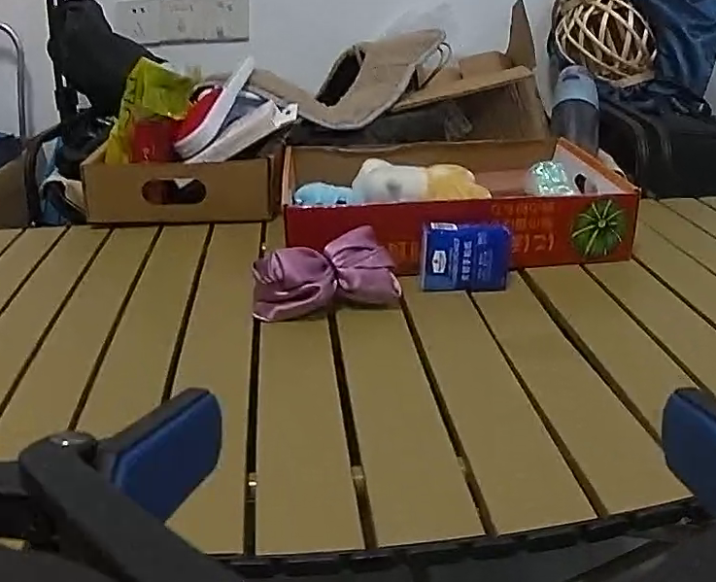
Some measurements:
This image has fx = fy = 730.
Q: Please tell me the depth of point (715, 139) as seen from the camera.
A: about 101.8 centimeters
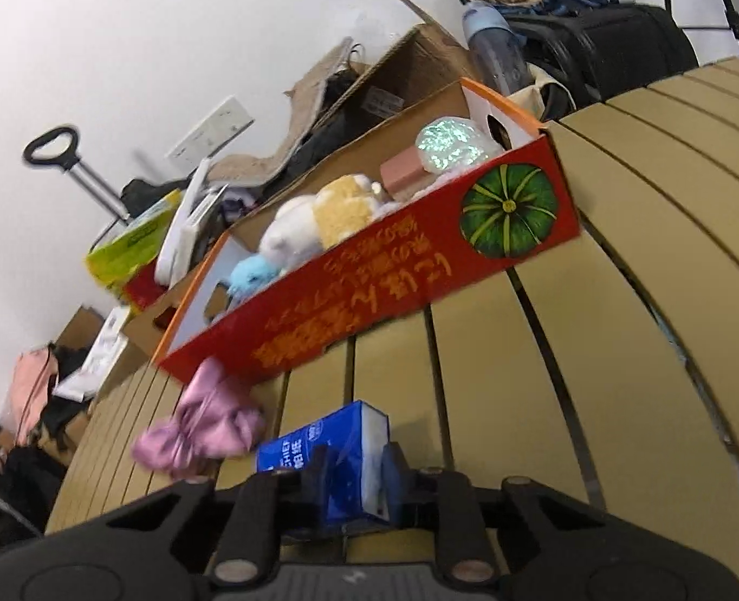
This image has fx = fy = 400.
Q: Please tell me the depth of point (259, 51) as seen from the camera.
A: about 80.3 centimeters
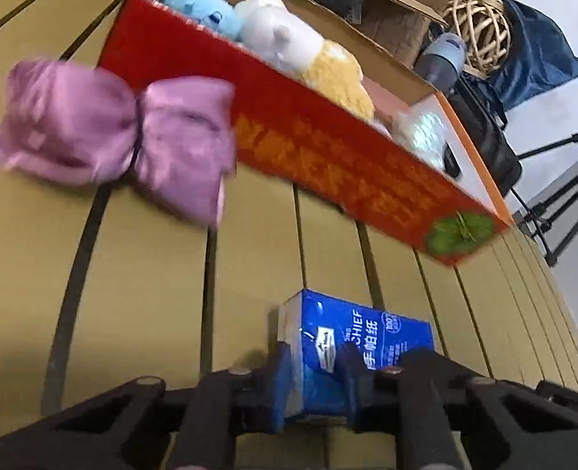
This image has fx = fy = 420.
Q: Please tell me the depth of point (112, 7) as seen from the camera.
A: about 30.0 centimeters
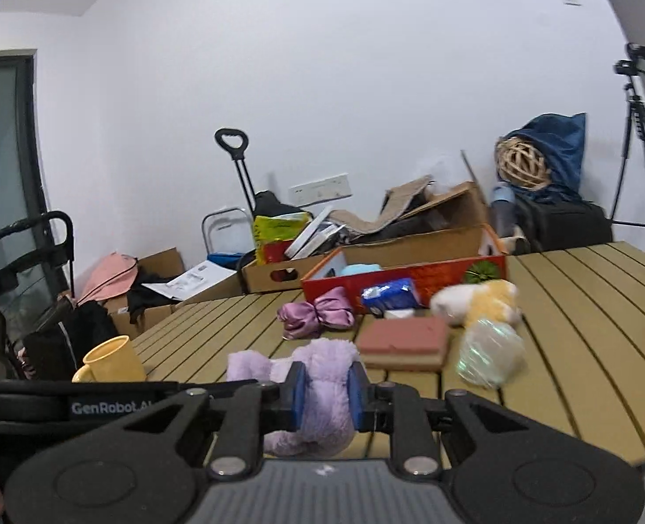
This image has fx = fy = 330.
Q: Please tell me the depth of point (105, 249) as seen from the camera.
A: about 183.5 centimeters
